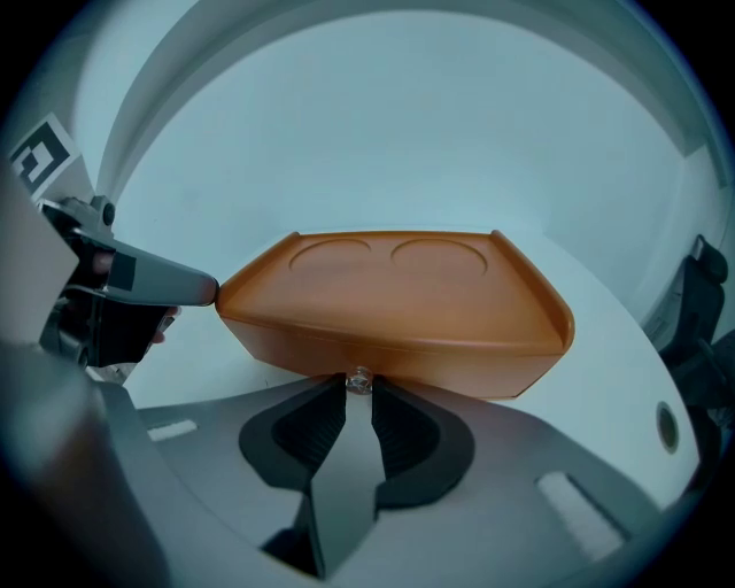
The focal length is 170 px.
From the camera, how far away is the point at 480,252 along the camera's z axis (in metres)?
0.14

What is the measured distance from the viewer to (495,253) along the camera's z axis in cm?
13.5

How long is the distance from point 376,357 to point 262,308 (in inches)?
3.42

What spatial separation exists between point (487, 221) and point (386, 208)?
273 mm

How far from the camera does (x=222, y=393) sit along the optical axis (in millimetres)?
130

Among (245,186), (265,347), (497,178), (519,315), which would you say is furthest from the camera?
(245,186)

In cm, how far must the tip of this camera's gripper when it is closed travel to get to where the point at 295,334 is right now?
4.6

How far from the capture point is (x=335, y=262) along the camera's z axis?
15.2 centimetres

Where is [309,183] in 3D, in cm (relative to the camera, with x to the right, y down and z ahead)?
(-14.5, -28.7, 41.2)

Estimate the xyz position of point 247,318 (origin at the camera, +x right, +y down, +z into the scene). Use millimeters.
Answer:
(-86, 21, 114)

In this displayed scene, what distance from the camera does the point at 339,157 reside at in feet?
1.20

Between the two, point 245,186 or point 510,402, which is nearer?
point 510,402

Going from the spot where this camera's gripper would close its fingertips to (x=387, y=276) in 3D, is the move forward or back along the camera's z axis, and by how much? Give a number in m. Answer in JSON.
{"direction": "forward", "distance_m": 0.021}

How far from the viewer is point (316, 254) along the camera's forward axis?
0.17m

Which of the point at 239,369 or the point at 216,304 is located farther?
the point at 239,369

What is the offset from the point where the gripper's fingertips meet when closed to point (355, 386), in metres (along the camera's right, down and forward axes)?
(0.002, 0.008, -0.005)

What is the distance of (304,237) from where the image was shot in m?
0.21

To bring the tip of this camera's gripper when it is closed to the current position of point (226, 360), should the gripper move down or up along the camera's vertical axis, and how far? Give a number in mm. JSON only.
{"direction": "down", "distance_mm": 27}

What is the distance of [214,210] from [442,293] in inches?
30.85

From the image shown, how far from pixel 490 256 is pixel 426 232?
0.232 feet

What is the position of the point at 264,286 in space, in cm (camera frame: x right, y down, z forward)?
(-8.6, -0.3, 13.9)

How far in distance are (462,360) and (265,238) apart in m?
0.63

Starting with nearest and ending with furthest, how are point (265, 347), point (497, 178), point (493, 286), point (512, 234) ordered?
1. point (493, 286)
2. point (265, 347)
3. point (497, 178)
4. point (512, 234)

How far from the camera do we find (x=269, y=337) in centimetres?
12.3

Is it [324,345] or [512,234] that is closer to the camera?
[324,345]

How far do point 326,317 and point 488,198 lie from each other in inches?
19.05

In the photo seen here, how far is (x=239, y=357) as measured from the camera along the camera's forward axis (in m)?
0.16
